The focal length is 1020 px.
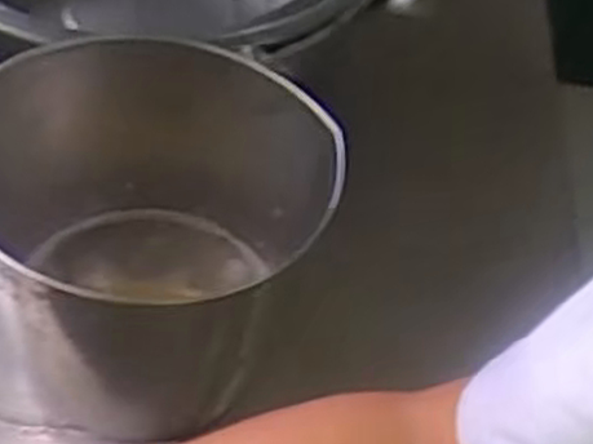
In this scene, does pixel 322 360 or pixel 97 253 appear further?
pixel 322 360

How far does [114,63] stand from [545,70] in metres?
1.507

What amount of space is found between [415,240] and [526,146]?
302mm

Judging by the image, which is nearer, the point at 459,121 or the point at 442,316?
the point at 459,121

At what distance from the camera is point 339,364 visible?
6.942 ft

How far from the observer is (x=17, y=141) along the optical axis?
2.175 feet

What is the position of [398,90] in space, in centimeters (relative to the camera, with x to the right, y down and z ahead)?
(17.7, -22.8, 179.6)

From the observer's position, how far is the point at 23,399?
2.258ft

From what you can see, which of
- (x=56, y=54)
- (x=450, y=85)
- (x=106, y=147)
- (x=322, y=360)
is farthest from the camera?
(x=322, y=360)

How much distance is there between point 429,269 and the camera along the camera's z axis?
2117mm

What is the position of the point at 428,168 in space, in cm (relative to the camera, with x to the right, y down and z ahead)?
(25.2, -10.2, 197.0)

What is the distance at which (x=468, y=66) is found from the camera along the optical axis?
1889mm

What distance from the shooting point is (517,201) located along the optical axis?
2.163m

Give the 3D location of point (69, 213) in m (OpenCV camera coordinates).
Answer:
(-0.162, -0.006, 0.727)

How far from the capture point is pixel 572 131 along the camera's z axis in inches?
86.20

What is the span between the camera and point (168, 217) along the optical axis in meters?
0.747

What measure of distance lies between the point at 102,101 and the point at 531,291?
66.20 inches

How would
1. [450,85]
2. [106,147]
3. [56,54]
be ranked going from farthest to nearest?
[450,85] > [106,147] > [56,54]

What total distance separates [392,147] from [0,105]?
4.270ft

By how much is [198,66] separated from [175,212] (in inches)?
4.95

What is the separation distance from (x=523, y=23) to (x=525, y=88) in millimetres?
164

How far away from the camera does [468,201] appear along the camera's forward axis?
208.4 cm
